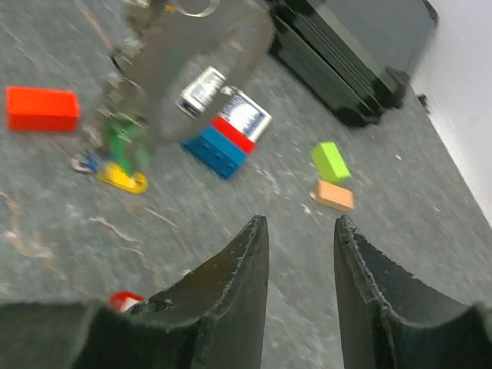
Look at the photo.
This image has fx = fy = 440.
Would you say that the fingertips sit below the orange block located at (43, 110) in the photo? yes
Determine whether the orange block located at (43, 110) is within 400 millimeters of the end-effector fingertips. yes
